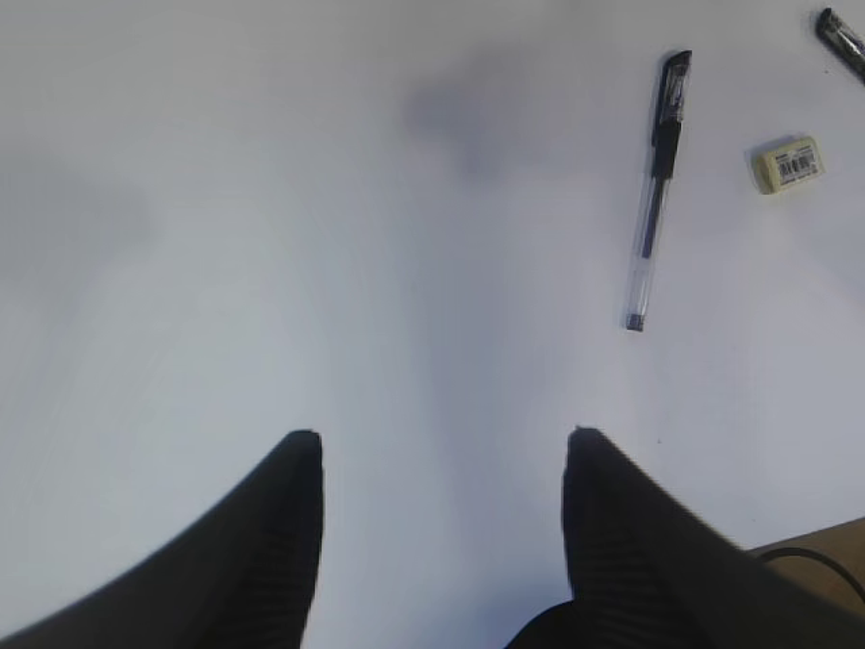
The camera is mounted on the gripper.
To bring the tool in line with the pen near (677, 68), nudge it right.
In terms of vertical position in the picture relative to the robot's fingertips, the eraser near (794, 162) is further up.
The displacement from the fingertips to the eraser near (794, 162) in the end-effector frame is 0.19 metres right, 0.01 metres up and 0.27 metres forward.
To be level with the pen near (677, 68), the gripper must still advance 0.28 metres.
